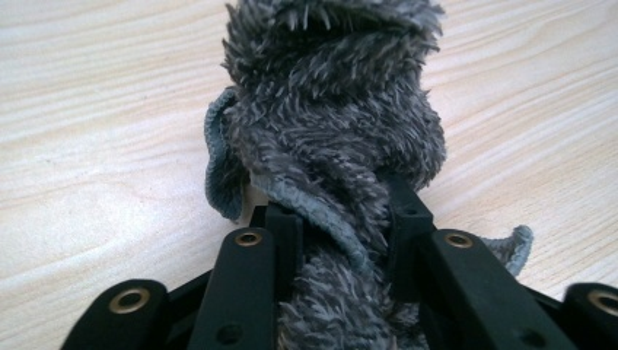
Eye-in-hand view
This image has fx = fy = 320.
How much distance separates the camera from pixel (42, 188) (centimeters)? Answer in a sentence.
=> Measured from the camera, pixel (42, 188) is 12.5 cm away.
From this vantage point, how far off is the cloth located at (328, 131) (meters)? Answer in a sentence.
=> The distance from the camera to the cloth located at (328, 131) is 0.085 m.
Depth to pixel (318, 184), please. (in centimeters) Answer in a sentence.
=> Looking through the camera, pixel (318, 184) is about 8.2 cm away.
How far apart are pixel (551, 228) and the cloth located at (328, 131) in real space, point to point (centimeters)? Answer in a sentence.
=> A string stretched from pixel (551, 228) to the cloth located at (328, 131) would measure 11.5 cm.
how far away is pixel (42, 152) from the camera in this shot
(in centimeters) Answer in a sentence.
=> From where the picture was taken, pixel (42, 152) is about 13.3 cm away.
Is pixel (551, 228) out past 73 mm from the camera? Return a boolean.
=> true
